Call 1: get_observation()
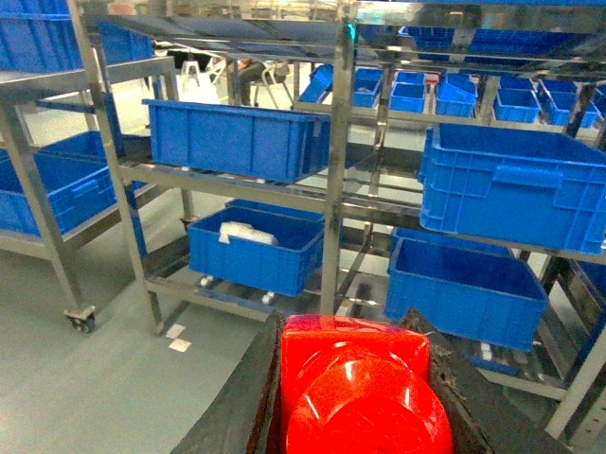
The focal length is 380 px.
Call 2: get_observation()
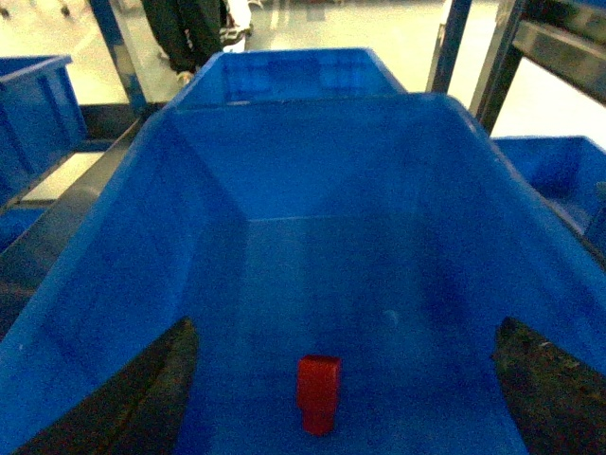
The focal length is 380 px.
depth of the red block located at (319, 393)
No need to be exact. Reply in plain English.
That's 28 cm.
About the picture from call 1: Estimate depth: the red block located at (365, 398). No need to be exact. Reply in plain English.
Its depth is about 7 cm.
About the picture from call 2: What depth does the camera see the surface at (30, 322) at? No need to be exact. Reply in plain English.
Looks like 21 cm.
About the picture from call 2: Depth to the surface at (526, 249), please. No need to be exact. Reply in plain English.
The depth is 27 cm.
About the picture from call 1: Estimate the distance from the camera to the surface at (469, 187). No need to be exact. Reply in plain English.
The depth is 70 cm.
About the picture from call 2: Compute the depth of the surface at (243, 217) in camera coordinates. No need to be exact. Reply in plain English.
Estimated at 52 cm.
